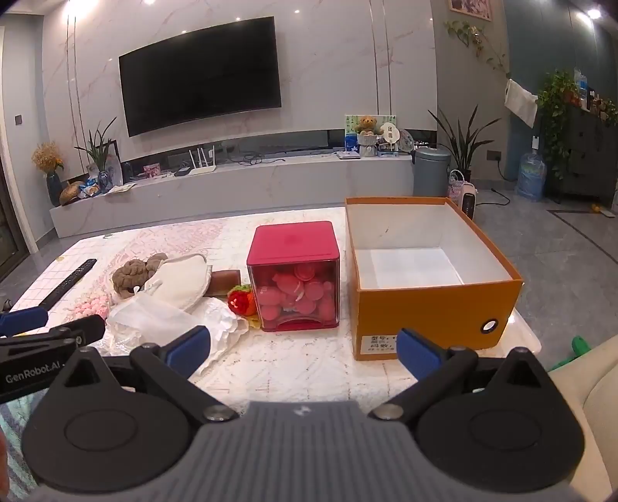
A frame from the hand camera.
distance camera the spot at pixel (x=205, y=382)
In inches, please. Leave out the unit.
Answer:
13.2
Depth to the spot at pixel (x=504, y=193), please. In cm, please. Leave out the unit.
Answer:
207.4
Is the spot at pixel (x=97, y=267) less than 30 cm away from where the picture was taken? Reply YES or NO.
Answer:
NO
